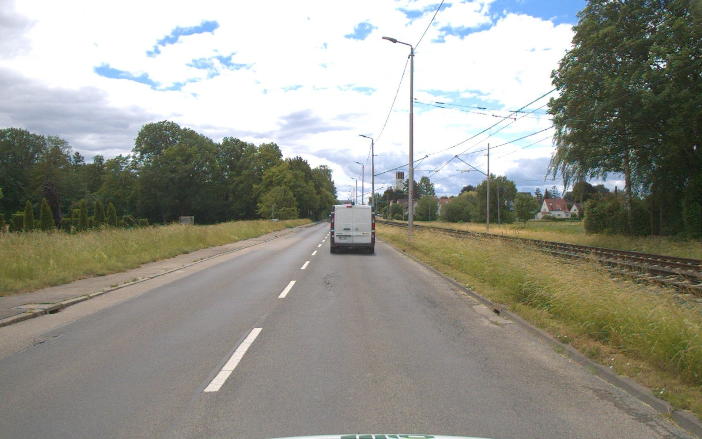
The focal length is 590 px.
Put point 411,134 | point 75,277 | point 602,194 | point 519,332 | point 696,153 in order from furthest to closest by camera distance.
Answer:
point 602,194
point 696,153
point 411,134
point 75,277
point 519,332

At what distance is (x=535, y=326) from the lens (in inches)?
322

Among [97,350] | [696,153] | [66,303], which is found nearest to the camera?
[97,350]

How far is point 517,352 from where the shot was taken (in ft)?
22.6

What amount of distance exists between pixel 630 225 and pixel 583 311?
3985 cm

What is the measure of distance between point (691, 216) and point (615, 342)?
32.1 metres

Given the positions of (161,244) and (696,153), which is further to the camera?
(696,153)

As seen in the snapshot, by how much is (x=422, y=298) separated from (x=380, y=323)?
2855 mm

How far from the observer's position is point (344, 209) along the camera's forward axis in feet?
76.7

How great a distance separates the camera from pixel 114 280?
14.4 meters

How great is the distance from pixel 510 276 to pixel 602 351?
3.85 meters

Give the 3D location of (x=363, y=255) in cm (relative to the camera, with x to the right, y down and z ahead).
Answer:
(27, 149, 2313)

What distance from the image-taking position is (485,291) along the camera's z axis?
450 inches

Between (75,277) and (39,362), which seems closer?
(39,362)

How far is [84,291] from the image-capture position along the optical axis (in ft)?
40.7

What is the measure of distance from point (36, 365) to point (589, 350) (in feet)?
19.7

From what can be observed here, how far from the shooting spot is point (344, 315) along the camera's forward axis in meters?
9.30

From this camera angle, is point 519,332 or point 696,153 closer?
point 519,332

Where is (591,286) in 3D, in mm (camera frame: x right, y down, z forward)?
(2710, 779, 6818)

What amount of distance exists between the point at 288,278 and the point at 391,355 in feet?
27.3

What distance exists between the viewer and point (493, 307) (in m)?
10.2

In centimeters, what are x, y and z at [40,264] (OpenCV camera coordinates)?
(-751, 110, 1403)

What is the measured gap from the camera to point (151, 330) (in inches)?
322
